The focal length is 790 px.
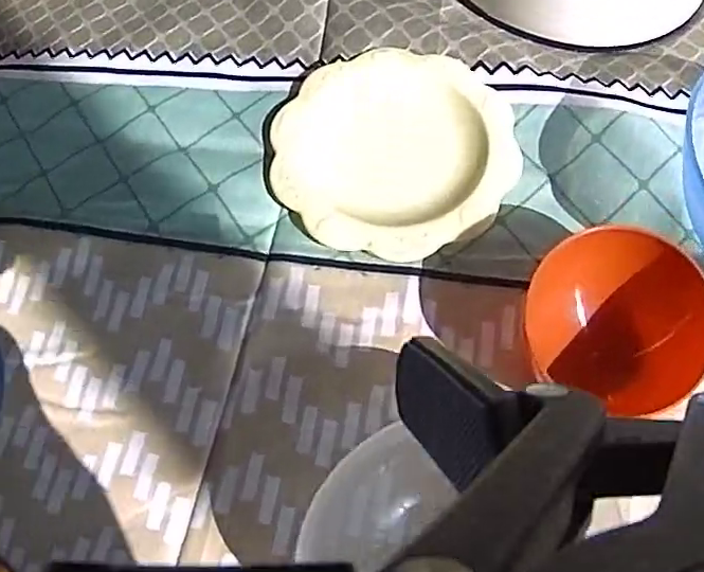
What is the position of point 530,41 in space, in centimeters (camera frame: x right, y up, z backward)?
(8.3, 10.5, -33.5)

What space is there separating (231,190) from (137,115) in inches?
2.37

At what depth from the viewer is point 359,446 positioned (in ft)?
0.792

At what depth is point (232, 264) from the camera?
0.291m

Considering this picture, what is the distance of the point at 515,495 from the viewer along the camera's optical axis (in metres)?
0.076

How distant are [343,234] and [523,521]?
22.3 cm

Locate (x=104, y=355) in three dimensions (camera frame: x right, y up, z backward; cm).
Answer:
(-8.9, -2.7, -27.7)

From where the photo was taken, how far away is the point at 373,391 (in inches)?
10.58

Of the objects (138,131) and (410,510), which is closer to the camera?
(410,510)

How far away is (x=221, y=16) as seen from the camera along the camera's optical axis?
1.139ft

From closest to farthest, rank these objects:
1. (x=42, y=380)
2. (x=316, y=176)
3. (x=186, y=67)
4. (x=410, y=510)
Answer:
(x=410, y=510) → (x=42, y=380) → (x=316, y=176) → (x=186, y=67)

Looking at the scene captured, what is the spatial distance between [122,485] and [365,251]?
11.9cm

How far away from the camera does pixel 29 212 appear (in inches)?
11.96

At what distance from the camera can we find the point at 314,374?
272 mm

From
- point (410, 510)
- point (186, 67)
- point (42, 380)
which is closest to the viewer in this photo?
point (410, 510)

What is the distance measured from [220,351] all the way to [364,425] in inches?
2.27

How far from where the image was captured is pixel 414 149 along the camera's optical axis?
1.013 feet

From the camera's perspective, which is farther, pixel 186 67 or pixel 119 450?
pixel 186 67

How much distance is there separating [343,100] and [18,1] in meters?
0.189

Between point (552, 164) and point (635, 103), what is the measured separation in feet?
0.162

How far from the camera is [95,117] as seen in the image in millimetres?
325

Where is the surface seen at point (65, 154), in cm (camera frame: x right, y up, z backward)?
(-12.1, 5.5, -31.6)
